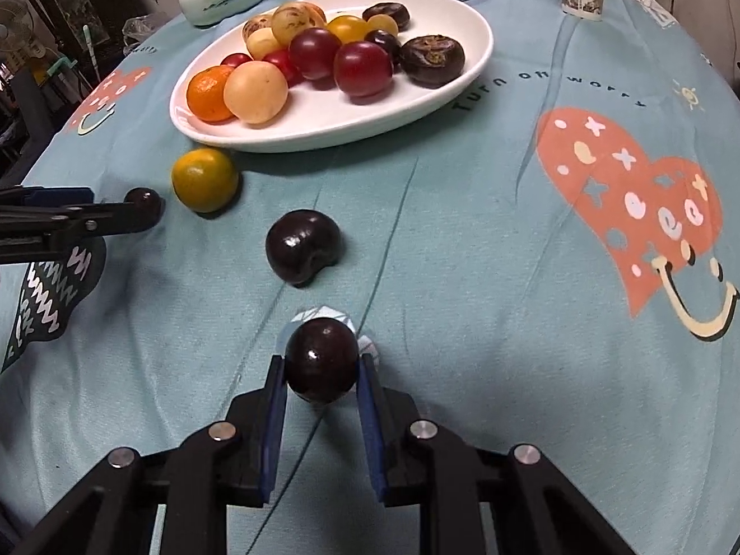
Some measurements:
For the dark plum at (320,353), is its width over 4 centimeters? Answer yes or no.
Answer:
no
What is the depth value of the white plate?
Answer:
approximately 20.8 centimeters
